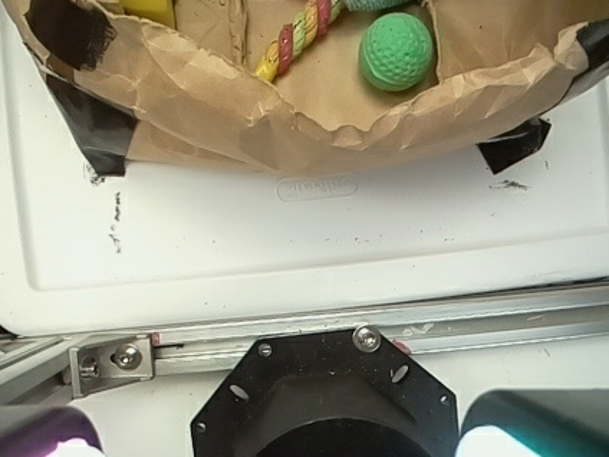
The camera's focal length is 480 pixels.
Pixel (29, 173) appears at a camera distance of 277 millimetres.
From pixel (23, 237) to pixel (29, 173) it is 40 millimetres.
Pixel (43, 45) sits 168 millimetres from the camera.
